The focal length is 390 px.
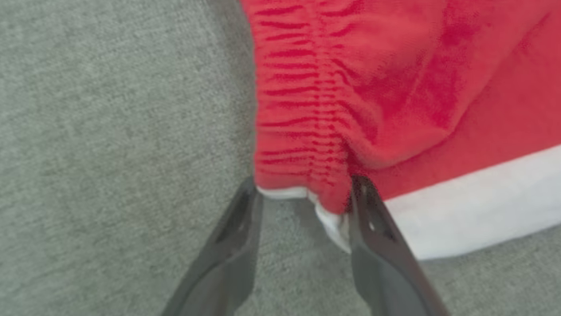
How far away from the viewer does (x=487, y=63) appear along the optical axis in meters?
0.12

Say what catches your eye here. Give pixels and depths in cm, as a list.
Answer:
- elastic waistband (289, 78): 10.4 cm

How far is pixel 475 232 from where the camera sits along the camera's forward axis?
11.3 cm

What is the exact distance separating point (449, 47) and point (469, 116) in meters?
0.02

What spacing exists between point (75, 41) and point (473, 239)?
0.416ft

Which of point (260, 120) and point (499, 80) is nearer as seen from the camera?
point (260, 120)

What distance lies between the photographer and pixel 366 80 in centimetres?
10.4

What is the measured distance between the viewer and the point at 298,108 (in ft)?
0.34

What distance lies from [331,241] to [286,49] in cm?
5.3

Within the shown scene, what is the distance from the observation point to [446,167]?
0.381ft

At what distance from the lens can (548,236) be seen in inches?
4.43

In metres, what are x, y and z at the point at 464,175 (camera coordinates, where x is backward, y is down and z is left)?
(-0.116, 0.006, -0.056)

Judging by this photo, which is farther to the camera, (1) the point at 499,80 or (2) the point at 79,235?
(1) the point at 499,80

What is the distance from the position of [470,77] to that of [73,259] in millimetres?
123

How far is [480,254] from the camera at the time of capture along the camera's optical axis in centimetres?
11.0

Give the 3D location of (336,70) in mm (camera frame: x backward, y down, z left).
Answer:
(-103, -23, -15)

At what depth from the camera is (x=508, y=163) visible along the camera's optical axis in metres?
0.12
